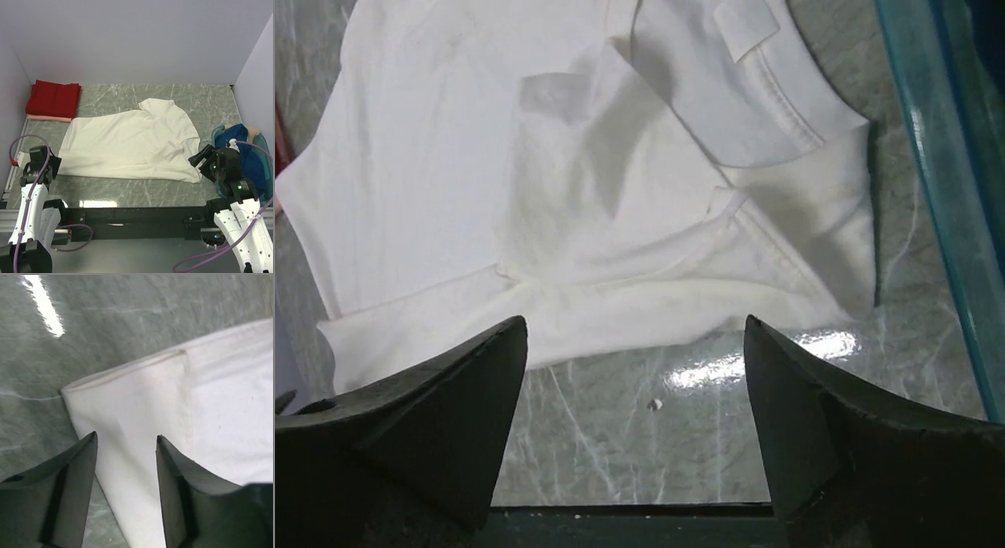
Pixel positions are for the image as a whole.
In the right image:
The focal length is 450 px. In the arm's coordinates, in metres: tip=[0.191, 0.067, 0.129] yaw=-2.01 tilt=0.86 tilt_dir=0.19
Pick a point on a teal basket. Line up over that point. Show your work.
Teal basket: pixel (943, 170)
Going straight down, the gripper lands at: (752, 273)
Gap right in the picture ≈ 0.077 m
Gap up in the picture ≈ 0.052 m
Picture right, in the arm's axes = (cos(yaw), sin(yaw)) = (cos(-2.01), sin(-2.01)) = (-0.425, -0.905)
Picture up, in the arm's axes = (-sin(yaw), cos(yaw)) = (0.905, -0.425)
Move = gap right * picture right + gap up * picture up = 0.077 * (-0.425, -0.905) + 0.052 * (0.905, -0.425) = (0.014, -0.092) m
Target = tip + move = (0.191, 0.067) + (0.014, -0.092) = (0.205, -0.025) m
Distance to move = sqrt(0.014^2 + (-0.092)^2) = 0.093 m
Already lined up (within 0.02 m)? 0.093 >= 0.02, so no
